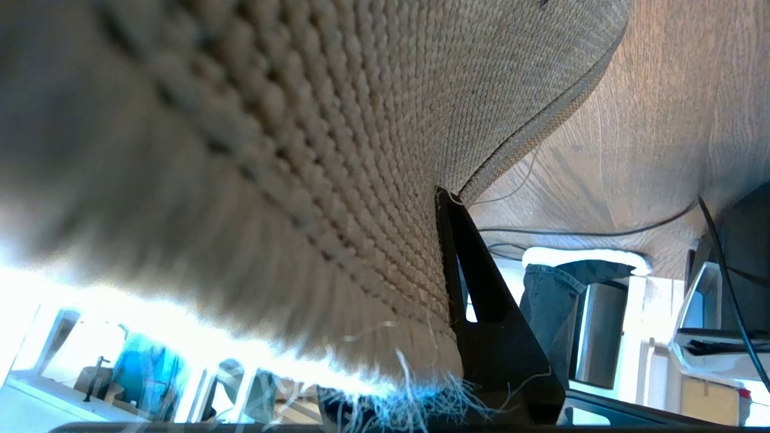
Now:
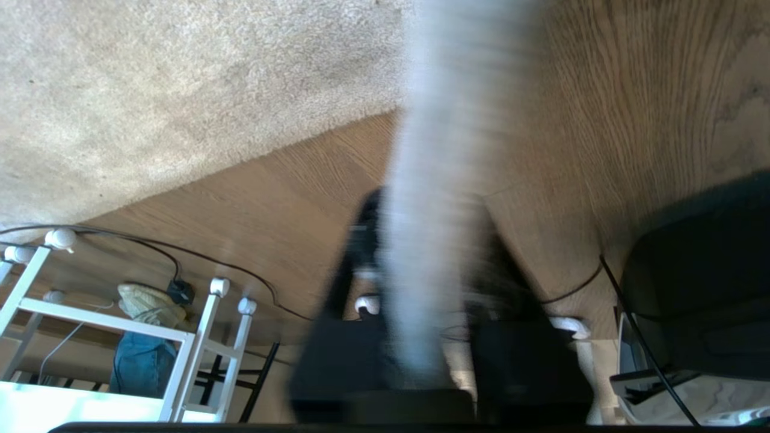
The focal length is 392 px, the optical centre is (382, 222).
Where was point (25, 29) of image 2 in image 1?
out of view
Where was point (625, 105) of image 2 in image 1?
out of view
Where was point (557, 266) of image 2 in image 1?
[638, 200]
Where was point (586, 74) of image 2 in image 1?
out of view
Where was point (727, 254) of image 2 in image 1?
out of view
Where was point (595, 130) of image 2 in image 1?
[762, 43]
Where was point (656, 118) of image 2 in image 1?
out of view
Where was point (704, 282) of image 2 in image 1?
out of view
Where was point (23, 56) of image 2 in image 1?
out of view
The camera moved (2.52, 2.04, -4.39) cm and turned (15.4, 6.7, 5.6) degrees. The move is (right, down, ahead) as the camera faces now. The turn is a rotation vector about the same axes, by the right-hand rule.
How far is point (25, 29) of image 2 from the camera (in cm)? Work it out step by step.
Same point in image 1: out of view, so can't triangulate
Depth by eye ≈ 37.1 cm
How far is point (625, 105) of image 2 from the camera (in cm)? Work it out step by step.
Same point in image 1: out of view, so can't triangulate
Depth by eye ≈ 38.8 cm
